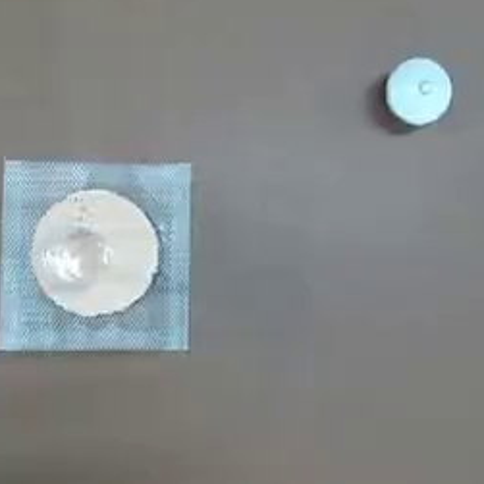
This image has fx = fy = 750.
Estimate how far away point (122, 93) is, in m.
0.617
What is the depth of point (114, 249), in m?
0.493
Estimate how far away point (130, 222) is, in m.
0.494
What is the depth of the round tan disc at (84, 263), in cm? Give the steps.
Actual size: about 8.2 cm
Opposite edges: (51, 297), (139, 209)
Apparent size = sqrt((139 - 51)^2 + (297 - 209)^2) = 124 px
Depth = focal length * actual size / apparent size = 750 * 8.2 / 124 = 49.6 cm
